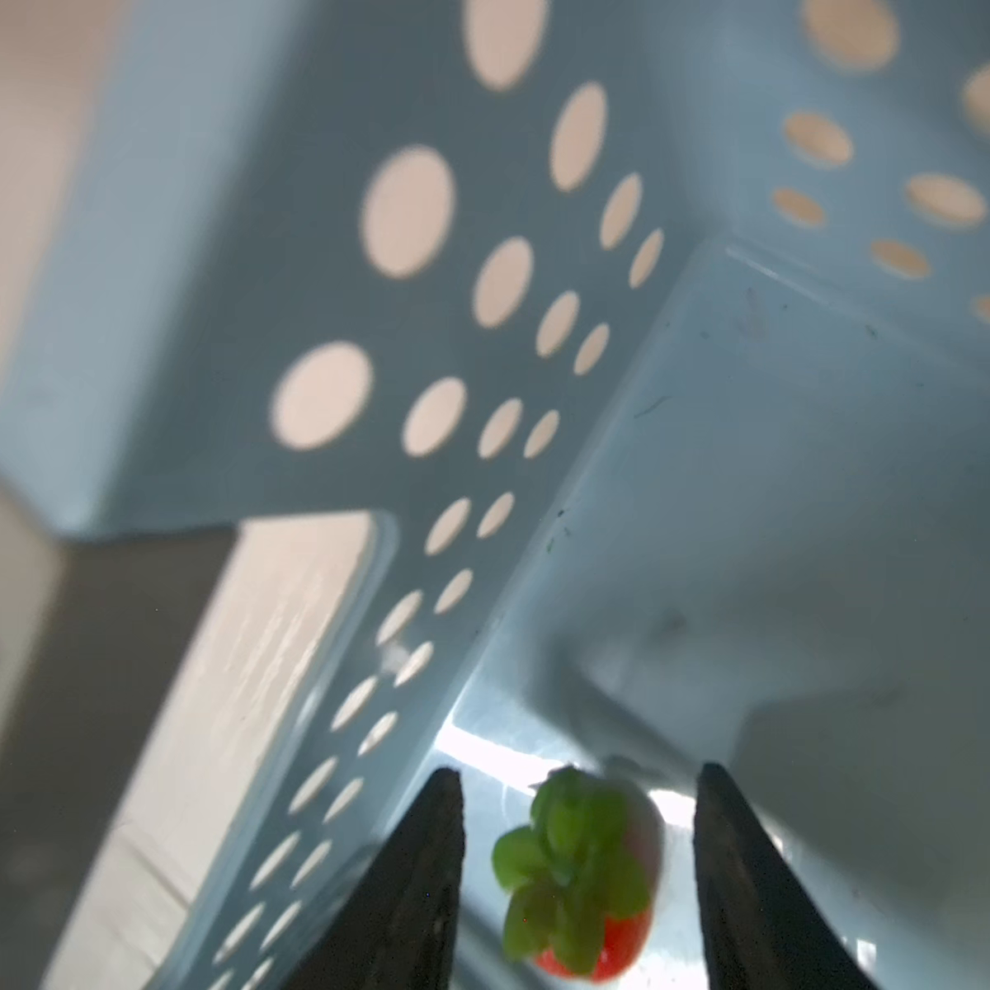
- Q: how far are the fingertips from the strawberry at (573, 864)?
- 1.4 centimetres.
